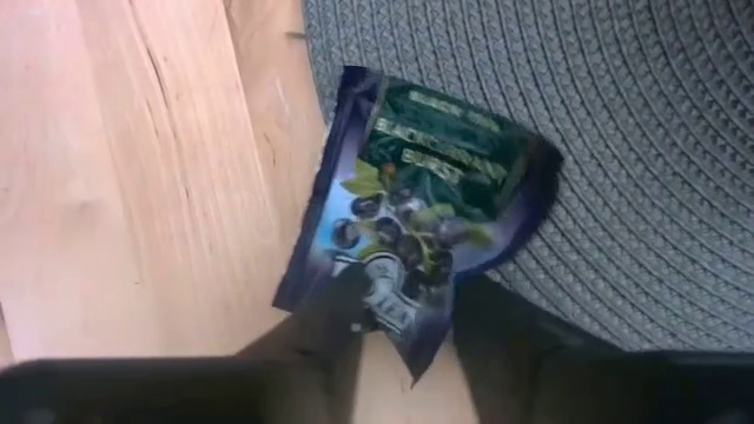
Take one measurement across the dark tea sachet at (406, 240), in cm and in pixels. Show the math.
True size ≈ 6.2 cm
Opposite edges: (371, 329), (462, 101)
Apparent size = √((462 - 371)² + (329 - 101)²) = 245 px
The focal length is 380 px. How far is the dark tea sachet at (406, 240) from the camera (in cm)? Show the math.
Distance from the camera = focal length · true size / apparent size = 380 · 6.2 / 245 = 9.6 cm
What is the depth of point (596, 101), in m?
0.112
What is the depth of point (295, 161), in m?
0.117
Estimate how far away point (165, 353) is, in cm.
11.9
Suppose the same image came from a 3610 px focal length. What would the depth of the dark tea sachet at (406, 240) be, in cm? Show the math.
Distance from the camera = focal length · true size / apparent size = 3610 · 6.2 / 245 = 91.4 cm
